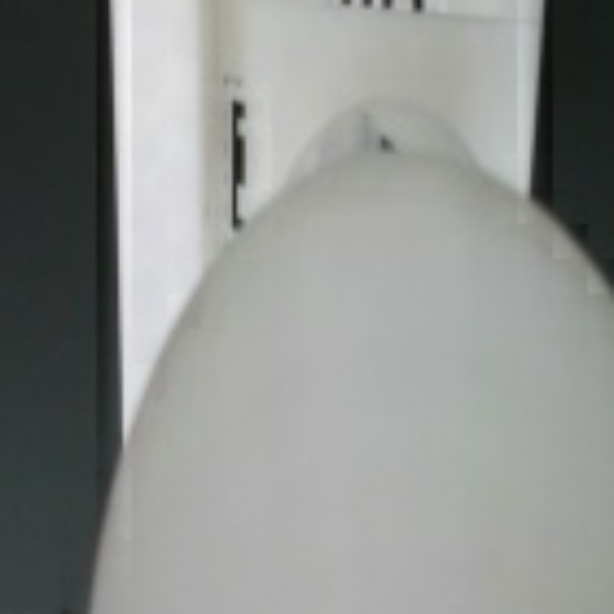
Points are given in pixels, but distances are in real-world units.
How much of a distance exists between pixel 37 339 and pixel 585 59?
163mm

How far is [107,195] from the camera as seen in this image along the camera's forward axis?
7.92 inches

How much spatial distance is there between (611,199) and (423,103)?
3.53 inches

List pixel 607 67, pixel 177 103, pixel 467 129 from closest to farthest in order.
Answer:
pixel 467 129 < pixel 177 103 < pixel 607 67

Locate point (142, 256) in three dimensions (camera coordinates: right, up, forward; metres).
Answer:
(-0.040, 0.007, 0.173)

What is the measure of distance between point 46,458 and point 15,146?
5.3 centimetres

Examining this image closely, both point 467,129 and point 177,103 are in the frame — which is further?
point 177,103

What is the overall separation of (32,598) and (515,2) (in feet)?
0.57

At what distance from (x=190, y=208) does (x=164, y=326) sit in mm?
19

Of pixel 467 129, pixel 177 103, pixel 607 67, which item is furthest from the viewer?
pixel 607 67

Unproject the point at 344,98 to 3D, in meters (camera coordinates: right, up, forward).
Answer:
(0.007, 0.022, 0.132)

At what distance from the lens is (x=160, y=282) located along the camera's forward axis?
17.4cm

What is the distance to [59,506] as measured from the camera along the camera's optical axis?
217 millimetres

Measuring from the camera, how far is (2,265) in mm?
206

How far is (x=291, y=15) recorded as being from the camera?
0.13 m

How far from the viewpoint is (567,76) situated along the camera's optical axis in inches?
7.42

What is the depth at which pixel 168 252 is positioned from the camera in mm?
172

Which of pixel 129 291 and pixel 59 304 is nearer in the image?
pixel 129 291

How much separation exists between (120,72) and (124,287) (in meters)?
0.03

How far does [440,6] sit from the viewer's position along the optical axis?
0.566 ft

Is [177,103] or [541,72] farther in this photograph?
[541,72]

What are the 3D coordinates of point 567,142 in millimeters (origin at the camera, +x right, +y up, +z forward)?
(73, 26, 191)

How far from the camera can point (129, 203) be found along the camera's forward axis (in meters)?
0.17
